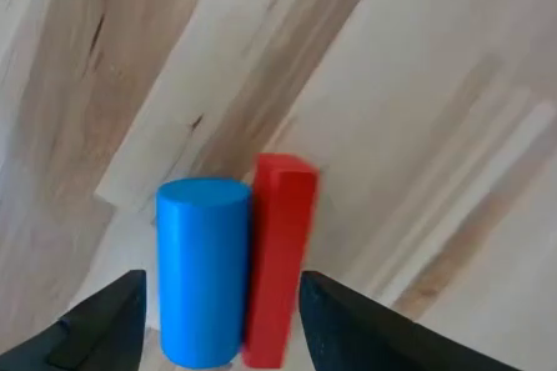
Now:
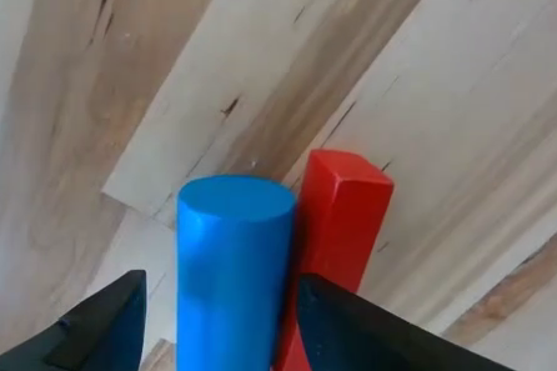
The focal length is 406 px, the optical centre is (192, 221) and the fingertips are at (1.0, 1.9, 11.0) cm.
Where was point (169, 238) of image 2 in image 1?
[151, 233]
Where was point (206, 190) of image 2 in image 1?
[180, 189]
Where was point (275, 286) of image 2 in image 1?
[240, 266]
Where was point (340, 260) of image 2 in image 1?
[285, 240]
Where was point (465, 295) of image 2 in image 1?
[402, 273]
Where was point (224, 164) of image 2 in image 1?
[193, 168]
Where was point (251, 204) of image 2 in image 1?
[215, 194]
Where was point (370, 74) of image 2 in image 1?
[305, 92]
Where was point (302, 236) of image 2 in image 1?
[257, 223]
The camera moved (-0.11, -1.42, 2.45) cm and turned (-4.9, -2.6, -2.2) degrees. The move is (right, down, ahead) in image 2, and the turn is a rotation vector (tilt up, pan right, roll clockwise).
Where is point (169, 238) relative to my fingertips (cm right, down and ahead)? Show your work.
In image 1: (151, 233)
Lens distortion: small
Without the rotation = (151, 233) rotated by (4.9, 2.6, 2.2) degrees = (170, 197)
Disparity in y = 197 − 238 = -41 px
Pixels from centre = 197 − 221 = -24 px
Depth = (focal length × move down − pixels from centre × move ahead) / disparity = (406 × (-1.42) − (-24) × 2.45) / (-41) = (-576.52 − (-58.8)) / (-41) = -517.72 / (-41) = 12.6 cm
Right of the camera = (x − centre x) × depth / focal length = (169 − 192) × 12.6 / 406 = -0.7 cm
Down from the camera = (y − centre y) × depth / focal length = (238 − 221) × 12.6 / 406 = 0.5 cm
Offset = (right, down, depth) − fingertips = (-0.7, 0.5, 12.6) − (1.0, 1.9, 11.0) = (-1.7, -1.4, 1.6) cm
Between the fingers? no
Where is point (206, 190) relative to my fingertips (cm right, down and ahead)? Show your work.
In image 1: (180, 189)
Lens distortion: small
Without the rotation = (180, 189) rotated by (4.9, 2.6, 2.2) degrees = (200, 154)
Disparity in y = 154 − 190 = -36 px
Pixels from centre = 154 − 221 = -67 px
Depth = (focal length × move down − pixels from centre × move ahead) / disparity = (406 × (-1.42) − (-67) × 2.45) / (-36) = (-576.52 − (-164.15)) / (-36) = -412.37 / (-36) = 11.5 cm
Right of the camera = (x − centre x) × depth / focal length = (206 − 192) × 11.5 / 406 = 0.4 cm
Down from the camera = (y − centre y) × depth / focal length = (190 − 221) × 11.5 / 406 = -0.9 cm
Offset = (right, down, depth) − fingertips = (0.4, -0.9, 11.5) − (1.0, 1.9, 11.0) = (-0.6, -2.8, 0.5) cm
Between the fingers? no
